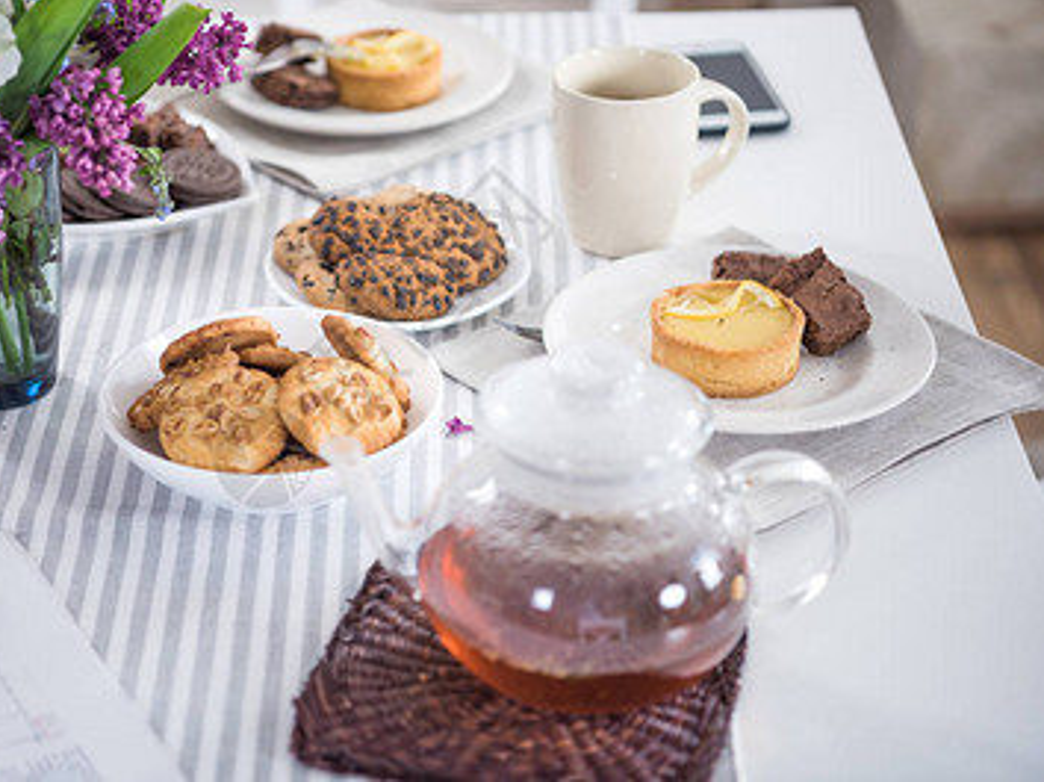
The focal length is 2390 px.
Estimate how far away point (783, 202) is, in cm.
142.7
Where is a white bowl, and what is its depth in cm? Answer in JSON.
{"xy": [281, 482], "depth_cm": 109.2}
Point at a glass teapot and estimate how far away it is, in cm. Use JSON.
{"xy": [591, 532], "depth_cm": 95.9}
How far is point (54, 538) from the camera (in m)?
1.124
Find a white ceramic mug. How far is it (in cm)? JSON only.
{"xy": [632, 143], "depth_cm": 133.0}
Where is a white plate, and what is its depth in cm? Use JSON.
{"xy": [815, 379], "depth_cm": 120.9}
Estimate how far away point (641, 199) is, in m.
1.347
